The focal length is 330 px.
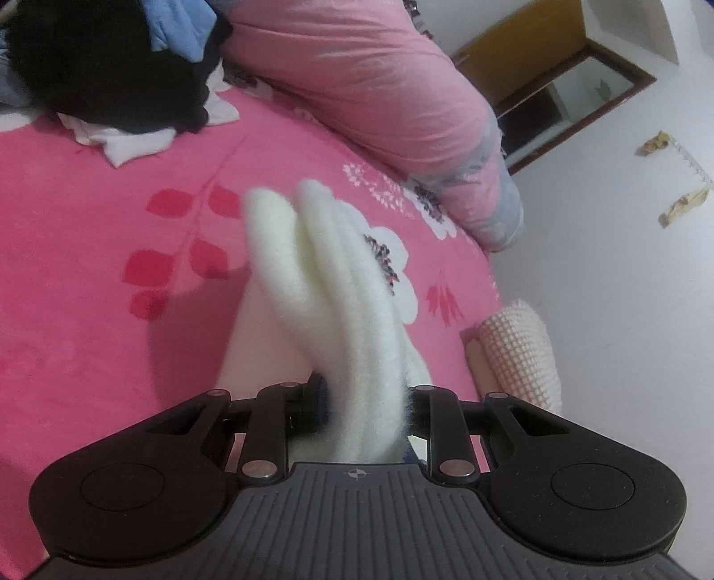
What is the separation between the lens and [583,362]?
1222mm

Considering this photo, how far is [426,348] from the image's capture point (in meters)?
0.507

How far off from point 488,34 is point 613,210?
4.351ft

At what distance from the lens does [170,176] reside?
30.5 cm

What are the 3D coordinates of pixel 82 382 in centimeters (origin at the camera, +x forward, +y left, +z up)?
(16.7, 19.0, -6.2)

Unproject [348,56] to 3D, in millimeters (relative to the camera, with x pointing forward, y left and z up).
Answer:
(420, 15, 363)

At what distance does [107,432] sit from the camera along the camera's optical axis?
165mm

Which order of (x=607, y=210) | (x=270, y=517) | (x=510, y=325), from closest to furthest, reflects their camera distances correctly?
(x=270, y=517) → (x=510, y=325) → (x=607, y=210)

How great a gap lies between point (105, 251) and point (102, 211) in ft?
0.144

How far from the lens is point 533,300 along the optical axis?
1524mm

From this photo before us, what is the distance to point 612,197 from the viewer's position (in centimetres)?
131.6

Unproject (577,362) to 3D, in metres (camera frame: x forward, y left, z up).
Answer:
(1.242, -0.986, -0.307)

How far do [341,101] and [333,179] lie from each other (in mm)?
150

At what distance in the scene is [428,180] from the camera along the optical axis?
30.44 inches

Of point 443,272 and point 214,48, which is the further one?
point 443,272

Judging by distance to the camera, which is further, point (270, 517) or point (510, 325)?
point (510, 325)

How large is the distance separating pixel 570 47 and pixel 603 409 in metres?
2.529

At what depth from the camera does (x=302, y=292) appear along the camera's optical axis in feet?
0.438

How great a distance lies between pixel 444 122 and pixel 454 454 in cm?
64.3

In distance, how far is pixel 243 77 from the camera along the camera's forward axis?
0.477 m

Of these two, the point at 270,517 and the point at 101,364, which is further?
the point at 101,364

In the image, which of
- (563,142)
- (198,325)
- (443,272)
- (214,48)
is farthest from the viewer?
(563,142)

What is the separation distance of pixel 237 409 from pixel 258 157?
0.413 m
